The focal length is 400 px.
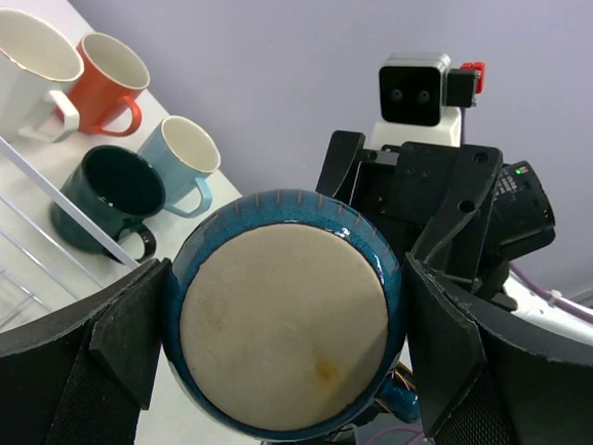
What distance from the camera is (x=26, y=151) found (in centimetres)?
44.2

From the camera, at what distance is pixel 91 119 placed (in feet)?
1.623

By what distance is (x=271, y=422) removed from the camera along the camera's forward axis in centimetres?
12.1

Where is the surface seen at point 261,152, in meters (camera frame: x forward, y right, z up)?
(0.721, -0.063, 0.126)

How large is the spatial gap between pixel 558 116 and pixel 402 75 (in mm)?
460

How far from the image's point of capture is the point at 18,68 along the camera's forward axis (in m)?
0.354

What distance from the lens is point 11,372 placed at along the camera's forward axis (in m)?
0.068

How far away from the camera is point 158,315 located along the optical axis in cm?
13.0

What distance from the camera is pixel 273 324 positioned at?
12.1cm

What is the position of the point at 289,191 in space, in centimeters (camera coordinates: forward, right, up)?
(13.6, -0.2, 1.1)

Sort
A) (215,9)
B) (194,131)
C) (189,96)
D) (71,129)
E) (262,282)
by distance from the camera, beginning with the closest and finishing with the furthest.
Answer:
(262,282), (71,129), (194,131), (215,9), (189,96)

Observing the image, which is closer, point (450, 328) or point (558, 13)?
point (450, 328)

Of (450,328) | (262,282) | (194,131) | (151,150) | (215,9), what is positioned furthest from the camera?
(215,9)

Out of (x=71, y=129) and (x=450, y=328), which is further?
(x=71, y=129)

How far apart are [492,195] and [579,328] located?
248mm

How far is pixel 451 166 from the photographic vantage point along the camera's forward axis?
0.235 meters

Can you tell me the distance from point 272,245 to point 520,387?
0.077m

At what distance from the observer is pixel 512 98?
1.904 ft

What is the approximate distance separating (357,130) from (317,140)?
71mm

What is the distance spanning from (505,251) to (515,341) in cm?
25.8

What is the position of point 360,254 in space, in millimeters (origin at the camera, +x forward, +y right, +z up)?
(123, 20, -10)

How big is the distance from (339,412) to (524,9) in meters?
0.614

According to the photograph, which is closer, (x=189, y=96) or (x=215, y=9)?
(x=215, y=9)
